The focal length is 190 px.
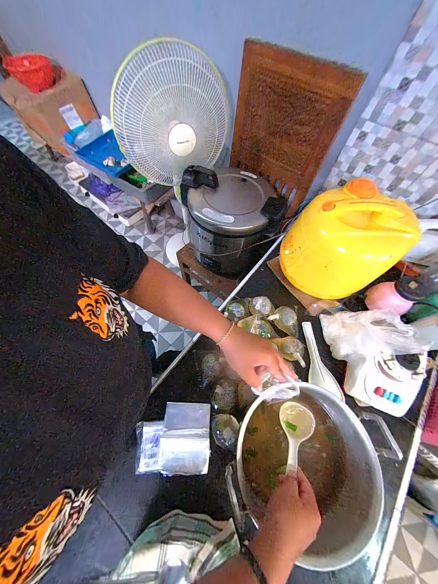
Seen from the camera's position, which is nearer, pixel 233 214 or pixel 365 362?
pixel 365 362

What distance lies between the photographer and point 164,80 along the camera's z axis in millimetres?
563

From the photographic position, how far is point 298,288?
64.3 cm

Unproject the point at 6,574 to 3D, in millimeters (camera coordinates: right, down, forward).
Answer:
(-144, 191, 130)

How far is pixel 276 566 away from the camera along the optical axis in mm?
231

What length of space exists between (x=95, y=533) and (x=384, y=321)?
84.1 cm

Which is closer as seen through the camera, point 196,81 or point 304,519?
point 304,519

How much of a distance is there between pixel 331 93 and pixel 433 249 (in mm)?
603

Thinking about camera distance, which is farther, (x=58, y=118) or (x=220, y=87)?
(x=58, y=118)

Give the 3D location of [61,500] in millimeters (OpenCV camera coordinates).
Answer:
(-133, 176, 162)

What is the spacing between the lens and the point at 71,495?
169mm

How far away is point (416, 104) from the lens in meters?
0.523

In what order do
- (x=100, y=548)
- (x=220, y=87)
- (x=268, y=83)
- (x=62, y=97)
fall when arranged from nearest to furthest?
(x=100, y=548) → (x=268, y=83) → (x=220, y=87) → (x=62, y=97)

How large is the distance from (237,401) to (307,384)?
18.1 centimetres

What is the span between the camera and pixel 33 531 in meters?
0.146

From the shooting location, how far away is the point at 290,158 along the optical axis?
2.620 feet

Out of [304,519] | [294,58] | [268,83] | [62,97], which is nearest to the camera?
[304,519]

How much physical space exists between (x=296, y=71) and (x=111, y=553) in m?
1.243

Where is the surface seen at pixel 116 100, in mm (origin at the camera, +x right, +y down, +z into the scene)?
(-314, -587, 587)

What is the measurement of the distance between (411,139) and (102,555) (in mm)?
1298

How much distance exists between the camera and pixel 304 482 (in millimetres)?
333

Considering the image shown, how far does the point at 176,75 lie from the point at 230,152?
0.560 m

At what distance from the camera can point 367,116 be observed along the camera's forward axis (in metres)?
0.614
